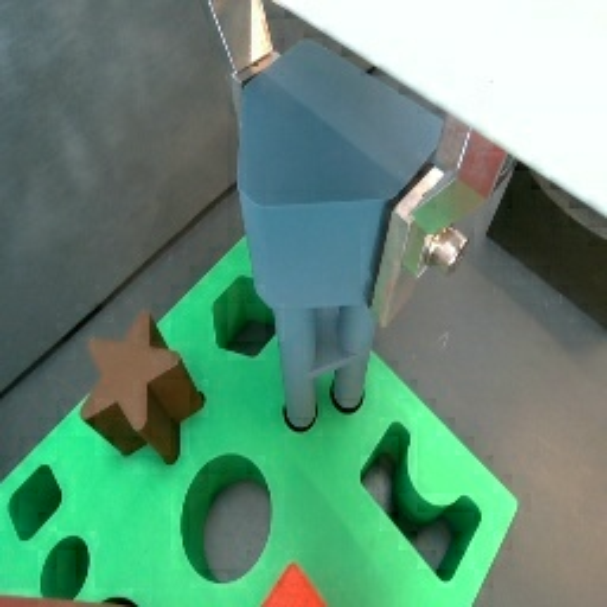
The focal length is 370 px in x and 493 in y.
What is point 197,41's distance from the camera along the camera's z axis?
356 mm

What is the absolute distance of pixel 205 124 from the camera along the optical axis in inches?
14.41

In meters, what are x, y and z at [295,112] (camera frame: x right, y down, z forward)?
(0.000, -0.052, 0.134)

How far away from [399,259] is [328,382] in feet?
0.448

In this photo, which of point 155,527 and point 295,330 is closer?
point 295,330

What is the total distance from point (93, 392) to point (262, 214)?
0.135 m

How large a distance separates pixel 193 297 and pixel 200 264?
0.082 m

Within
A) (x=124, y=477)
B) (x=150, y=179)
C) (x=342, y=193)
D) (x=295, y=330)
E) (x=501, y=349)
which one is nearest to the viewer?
(x=342, y=193)

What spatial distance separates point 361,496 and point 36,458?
0.665ft

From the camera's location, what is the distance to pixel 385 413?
0.234 metres

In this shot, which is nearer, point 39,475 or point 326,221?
point 326,221

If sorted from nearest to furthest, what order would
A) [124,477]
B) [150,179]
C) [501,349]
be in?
[124,477] → [501,349] → [150,179]

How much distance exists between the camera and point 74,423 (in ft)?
0.787

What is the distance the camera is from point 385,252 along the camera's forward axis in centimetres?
12.2

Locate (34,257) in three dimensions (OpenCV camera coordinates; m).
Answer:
(-0.218, -0.031, 0.306)

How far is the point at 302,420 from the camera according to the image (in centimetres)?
22.5

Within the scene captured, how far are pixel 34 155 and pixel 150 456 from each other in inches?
8.54

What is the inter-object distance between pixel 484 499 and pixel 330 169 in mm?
176

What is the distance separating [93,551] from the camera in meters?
0.208

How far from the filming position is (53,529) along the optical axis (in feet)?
0.700

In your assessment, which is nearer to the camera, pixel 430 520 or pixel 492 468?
pixel 430 520

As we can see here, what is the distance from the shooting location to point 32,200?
0.992ft

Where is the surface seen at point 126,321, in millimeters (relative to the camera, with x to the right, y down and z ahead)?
(-151, 10, 330)
